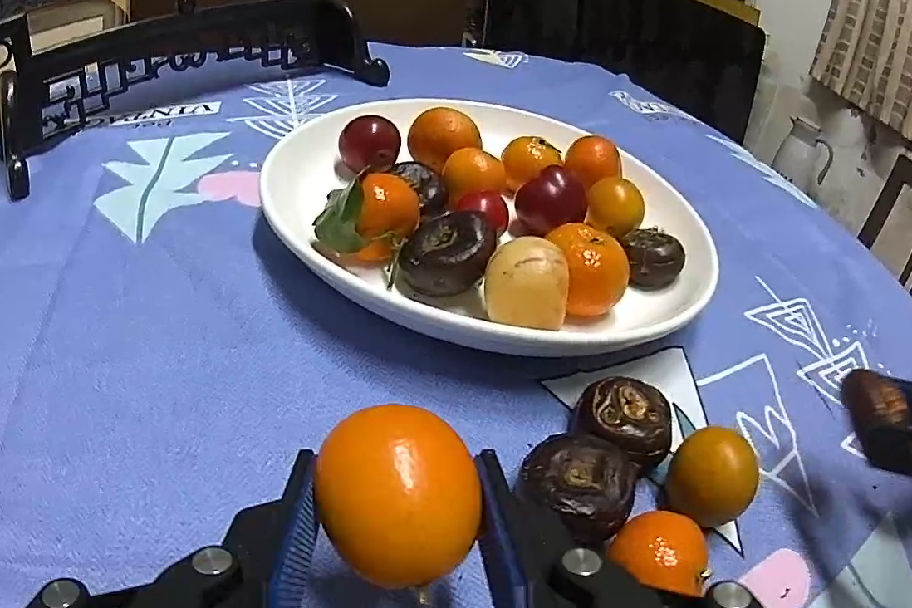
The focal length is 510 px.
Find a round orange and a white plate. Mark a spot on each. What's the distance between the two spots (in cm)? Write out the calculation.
Round orange: pixel (394, 473), depth ≈ 9.9 cm
White plate: pixel (298, 177), depth ≈ 27.1 cm
Offset across the image ≈ 12.9 cm
Depth offset = 27.1 − 9.9 = 17.2 cm
Straight-line distance = √(offset across the image² + depth offset²) = √(12.9² + 17.2²) = 21.5 cm
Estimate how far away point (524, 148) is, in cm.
29.0
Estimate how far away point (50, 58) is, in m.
0.308
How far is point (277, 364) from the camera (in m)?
0.201
